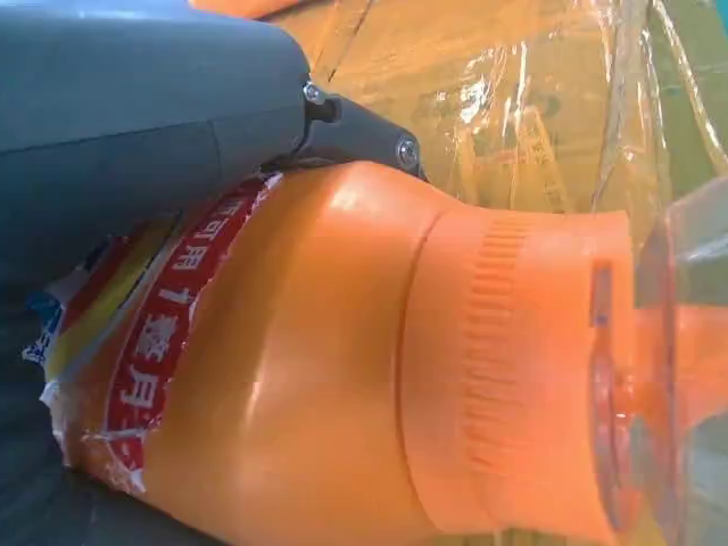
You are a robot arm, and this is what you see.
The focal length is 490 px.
Operator: Give me the range from the camera to the spot at [536, 179]. I need it in centimetres.
Robot: Approx. 17.0 centimeters.
Operator: Is the spot at [633, 121] more remote from the camera than the spot at [640, 214]? Return a boolean.
Robot: True
Operator: What depth would a depth sensor at the camera report for the spot at [648, 92], in centimetres?
Robot: Approx. 17.9 centimeters.
Operator: Depth to the spot at [645, 187], please. I need it in centimetres.
Robot: Approx. 15.1 centimeters.
